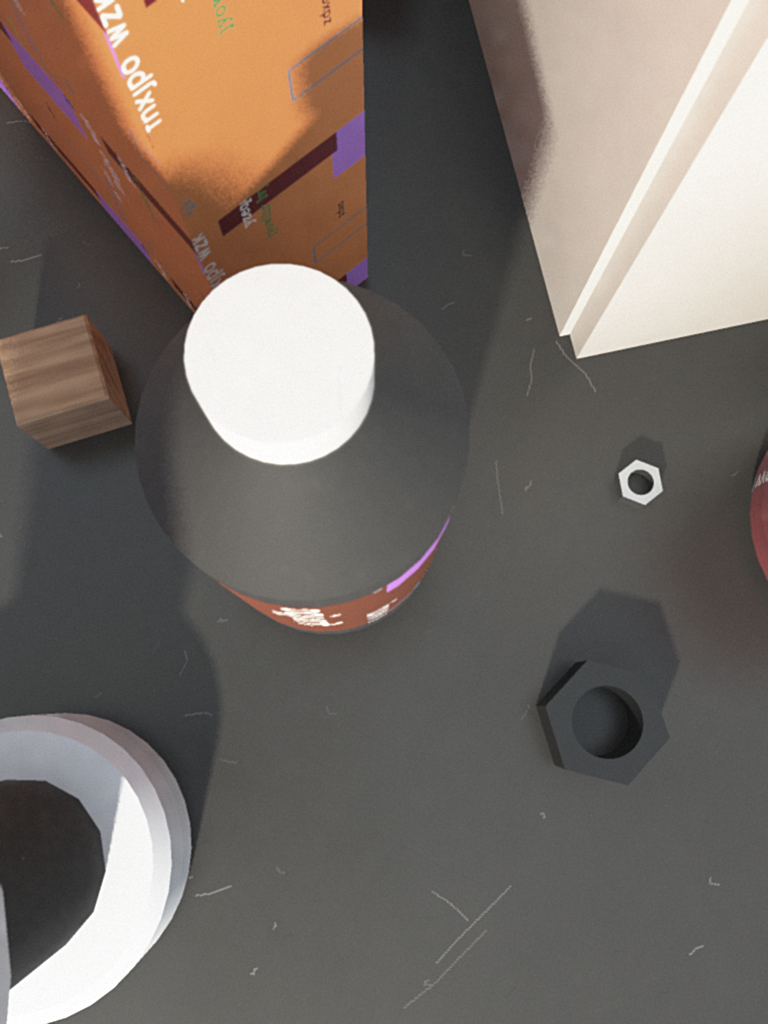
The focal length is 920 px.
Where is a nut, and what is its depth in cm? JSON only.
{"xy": [647, 475], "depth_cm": 29.7}
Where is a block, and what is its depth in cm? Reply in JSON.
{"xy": [63, 382], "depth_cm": 27.6}
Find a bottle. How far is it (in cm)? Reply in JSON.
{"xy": [312, 455], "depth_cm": 15.4}
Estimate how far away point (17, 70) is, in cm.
26.2
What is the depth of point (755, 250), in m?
0.25
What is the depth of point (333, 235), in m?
0.27
